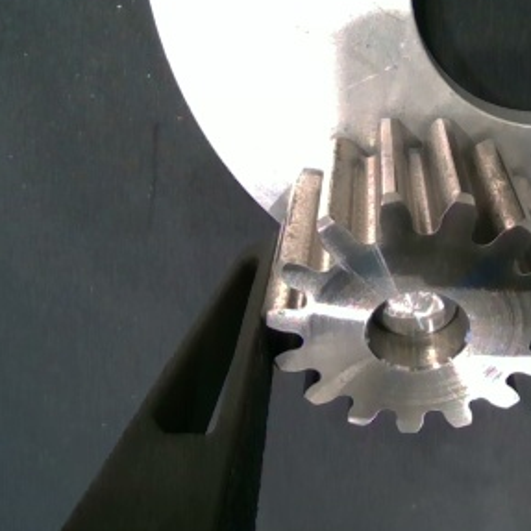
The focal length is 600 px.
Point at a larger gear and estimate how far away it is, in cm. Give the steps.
Pixel: (417, 295)
Edges: (396, 418), (455, 131)
Apparent size = sqrt((455 - 396)**2 + (418 - 131)**2) = 293 px
Real size ~ 5.4 cm
Depth = focal length * real size / apparent size = 600 * 5.4 / 293 = 11.1 cm
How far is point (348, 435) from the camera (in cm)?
17.8
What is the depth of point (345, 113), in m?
0.11
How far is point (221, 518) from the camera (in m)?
0.07
